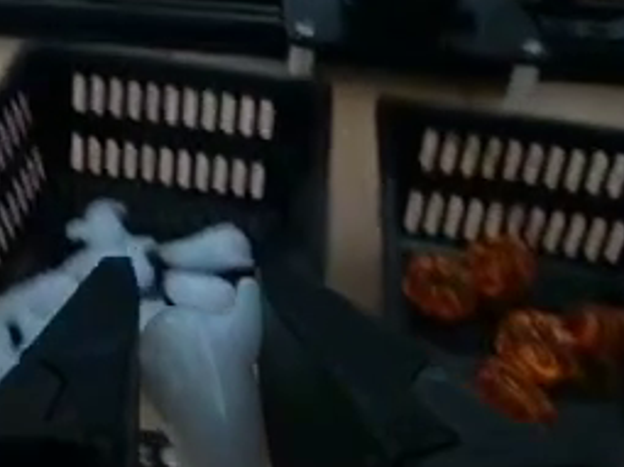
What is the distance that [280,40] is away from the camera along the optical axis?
0.39 meters

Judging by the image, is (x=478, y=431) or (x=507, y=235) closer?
(x=478, y=431)

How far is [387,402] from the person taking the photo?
73mm

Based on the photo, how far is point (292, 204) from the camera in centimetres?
27.3

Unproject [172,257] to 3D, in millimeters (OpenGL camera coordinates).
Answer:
(-46, -8, -257)

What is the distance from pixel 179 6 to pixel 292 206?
0.561ft

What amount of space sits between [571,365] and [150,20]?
0.804ft

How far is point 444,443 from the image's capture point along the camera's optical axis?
67 millimetres

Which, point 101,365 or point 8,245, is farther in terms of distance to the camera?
point 8,245

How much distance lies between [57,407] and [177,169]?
234 millimetres

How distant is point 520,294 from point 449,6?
0.581 ft

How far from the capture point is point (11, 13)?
1.225ft

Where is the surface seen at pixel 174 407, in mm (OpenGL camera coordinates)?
(-16, -20, -94)

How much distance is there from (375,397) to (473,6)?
36.6 centimetres

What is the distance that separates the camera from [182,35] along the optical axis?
38.5 cm

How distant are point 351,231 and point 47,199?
0.11 meters

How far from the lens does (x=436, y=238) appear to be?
294 millimetres

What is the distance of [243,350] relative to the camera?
0.323 feet

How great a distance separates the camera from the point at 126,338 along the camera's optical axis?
3.07 inches

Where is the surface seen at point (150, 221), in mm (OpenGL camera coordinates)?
(-58, 4, -277)

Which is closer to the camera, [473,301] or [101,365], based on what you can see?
[101,365]

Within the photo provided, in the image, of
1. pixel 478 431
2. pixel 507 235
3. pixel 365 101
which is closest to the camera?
pixel 478 431

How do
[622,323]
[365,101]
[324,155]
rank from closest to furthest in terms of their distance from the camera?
[324,155], [622,323], [365,101]
